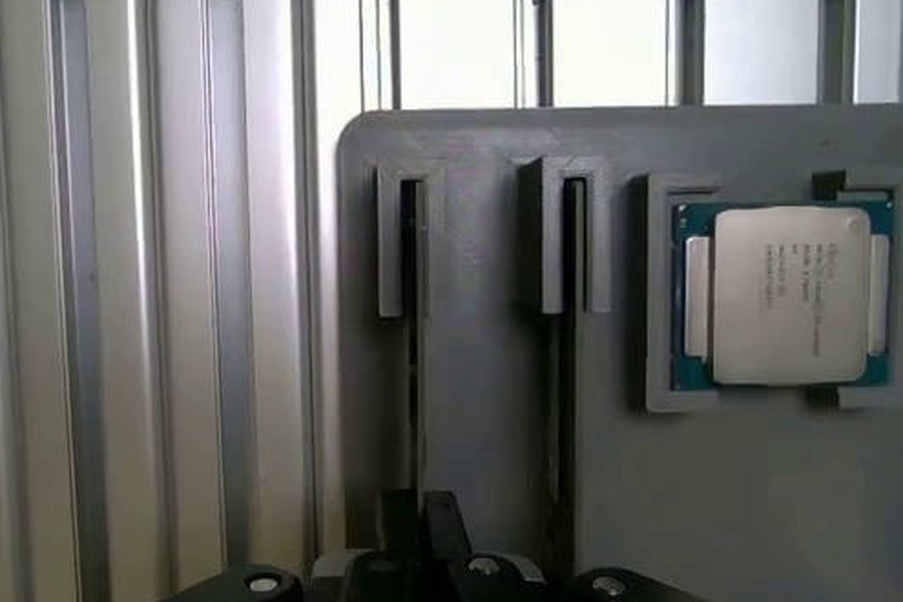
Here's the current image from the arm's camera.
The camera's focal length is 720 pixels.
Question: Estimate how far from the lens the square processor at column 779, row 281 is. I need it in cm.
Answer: approximately 16.6 cm

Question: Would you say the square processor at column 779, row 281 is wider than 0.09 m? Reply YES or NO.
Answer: NO

